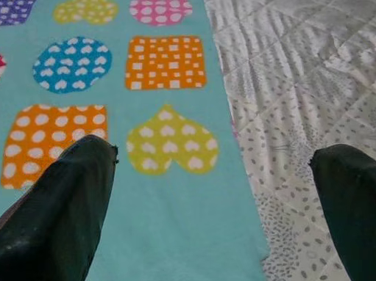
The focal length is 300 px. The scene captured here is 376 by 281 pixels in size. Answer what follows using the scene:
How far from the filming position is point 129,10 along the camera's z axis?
618 millimetres

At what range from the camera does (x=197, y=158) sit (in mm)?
413

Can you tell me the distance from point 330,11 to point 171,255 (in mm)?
623

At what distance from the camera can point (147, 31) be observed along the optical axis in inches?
22.76

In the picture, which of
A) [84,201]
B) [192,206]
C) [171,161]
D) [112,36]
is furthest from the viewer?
[112,36]

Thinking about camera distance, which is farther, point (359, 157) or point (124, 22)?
point (124, 22)

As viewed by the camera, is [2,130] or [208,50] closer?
[2,130]

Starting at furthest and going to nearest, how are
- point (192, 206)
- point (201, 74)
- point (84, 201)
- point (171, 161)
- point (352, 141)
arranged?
1. point (201, 74)
2. point (352, 141)
3. point (171, 161)
4. point (192, 206)
5. point (84, 201)

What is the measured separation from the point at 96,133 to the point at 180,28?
0.287 m

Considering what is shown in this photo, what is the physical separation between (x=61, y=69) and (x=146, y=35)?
168 mm

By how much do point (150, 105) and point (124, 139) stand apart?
0.239ft

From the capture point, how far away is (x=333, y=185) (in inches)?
3.52

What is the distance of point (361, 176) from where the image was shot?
0.075 m

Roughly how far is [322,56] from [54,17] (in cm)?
52.5

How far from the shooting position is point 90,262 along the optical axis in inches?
3.24

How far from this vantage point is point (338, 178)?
3.36 inches

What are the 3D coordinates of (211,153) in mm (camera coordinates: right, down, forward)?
(32, 19, 418)

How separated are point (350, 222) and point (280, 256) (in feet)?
0.963

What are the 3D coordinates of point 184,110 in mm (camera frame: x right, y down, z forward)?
(-5, -46, 463)

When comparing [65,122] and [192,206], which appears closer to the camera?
[192,206]

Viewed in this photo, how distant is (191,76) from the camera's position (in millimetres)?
508

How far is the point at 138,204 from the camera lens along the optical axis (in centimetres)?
36.8

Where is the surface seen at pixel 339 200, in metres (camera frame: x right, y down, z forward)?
(0.043, 0.017, 0.086)
